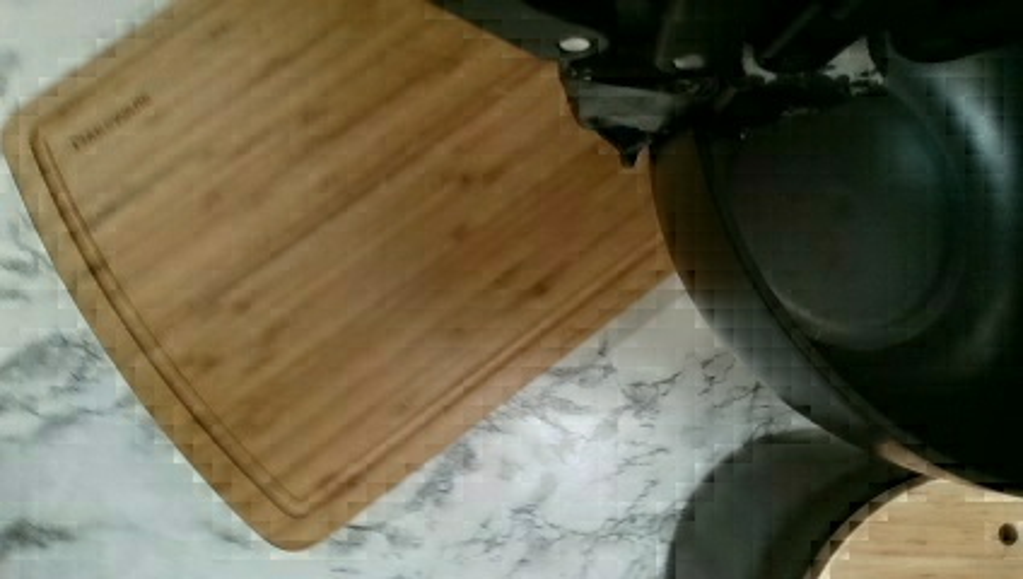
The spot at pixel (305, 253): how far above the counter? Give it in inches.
0.6
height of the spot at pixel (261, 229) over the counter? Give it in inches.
0.6
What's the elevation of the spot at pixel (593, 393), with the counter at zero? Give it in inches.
0.0
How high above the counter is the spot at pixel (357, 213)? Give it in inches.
0.6
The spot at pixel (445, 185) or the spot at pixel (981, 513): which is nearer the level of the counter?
spot at pixel (445, 185)
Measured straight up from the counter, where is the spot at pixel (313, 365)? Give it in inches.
0.7
